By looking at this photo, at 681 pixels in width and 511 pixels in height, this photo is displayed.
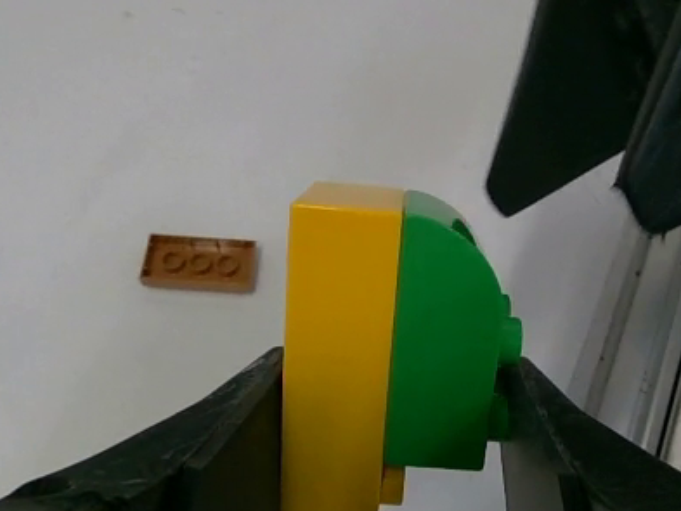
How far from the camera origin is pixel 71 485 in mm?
78

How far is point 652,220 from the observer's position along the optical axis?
108mm

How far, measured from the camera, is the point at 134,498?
0.071 metres

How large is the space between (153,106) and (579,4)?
366 millimetres

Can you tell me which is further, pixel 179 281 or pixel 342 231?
pixel 179 281

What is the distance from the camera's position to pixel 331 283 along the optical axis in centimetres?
11.8

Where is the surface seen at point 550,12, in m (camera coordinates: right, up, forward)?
(0.058, 0.068, 0.187)

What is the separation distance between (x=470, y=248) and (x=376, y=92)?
0.408 m

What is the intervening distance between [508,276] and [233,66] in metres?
0.254

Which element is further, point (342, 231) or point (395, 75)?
point (395, 75)

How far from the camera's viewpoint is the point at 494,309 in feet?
0.381

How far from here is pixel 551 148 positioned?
0.189 meters

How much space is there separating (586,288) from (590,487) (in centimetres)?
37.5

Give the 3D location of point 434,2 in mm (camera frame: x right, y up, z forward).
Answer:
(77, 205, 557)

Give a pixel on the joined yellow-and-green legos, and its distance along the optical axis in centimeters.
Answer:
[442, 340], 11.8 centimeters

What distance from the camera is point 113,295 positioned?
0.419 metres

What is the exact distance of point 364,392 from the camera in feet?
0.399

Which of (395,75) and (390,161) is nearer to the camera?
(390,161)
